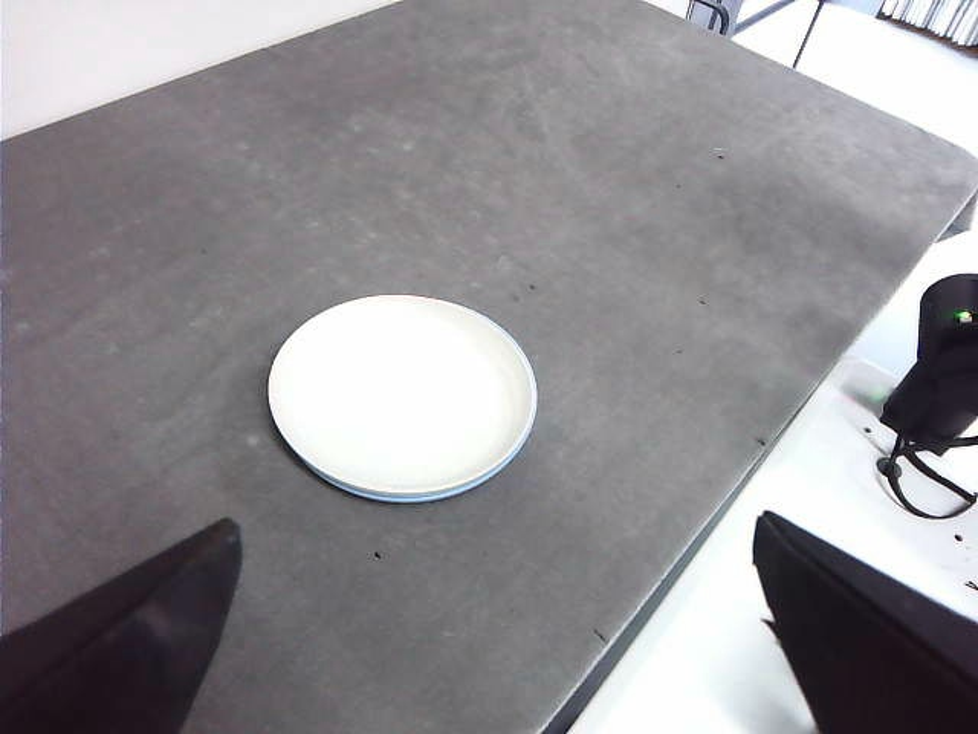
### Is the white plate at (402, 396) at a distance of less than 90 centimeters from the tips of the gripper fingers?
Yes

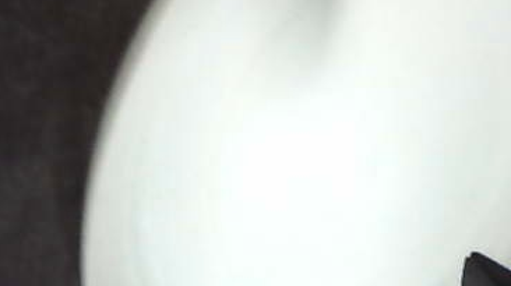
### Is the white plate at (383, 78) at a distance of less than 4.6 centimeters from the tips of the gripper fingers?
No

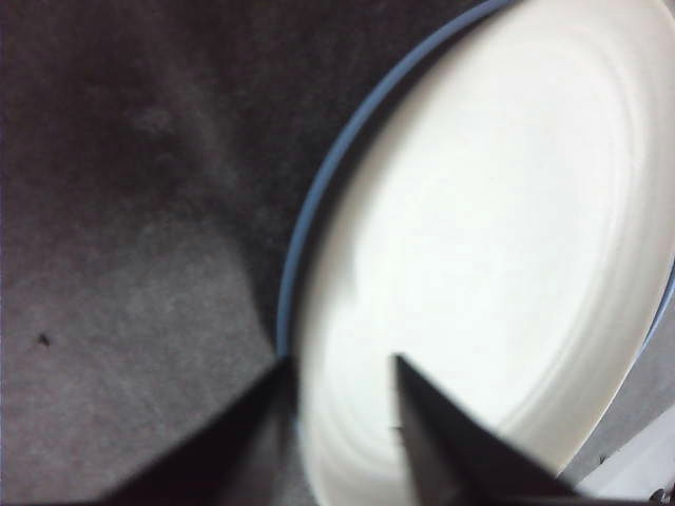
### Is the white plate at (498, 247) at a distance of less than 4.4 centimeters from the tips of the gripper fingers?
No

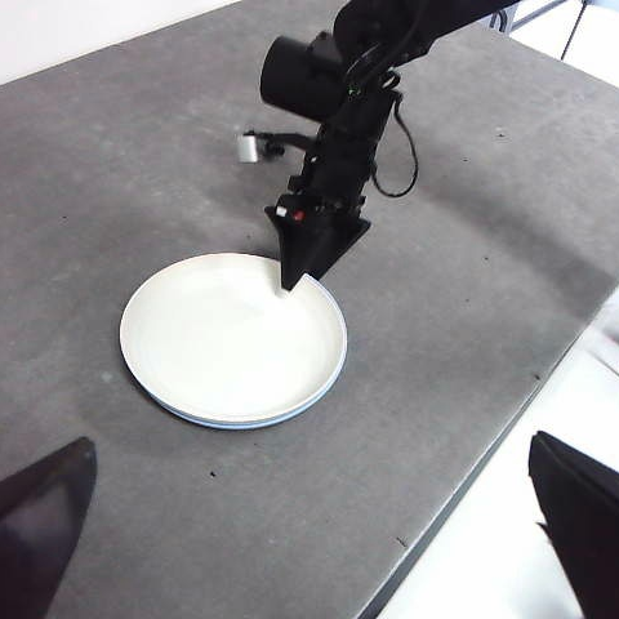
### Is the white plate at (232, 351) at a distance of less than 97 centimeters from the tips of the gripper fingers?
Yes

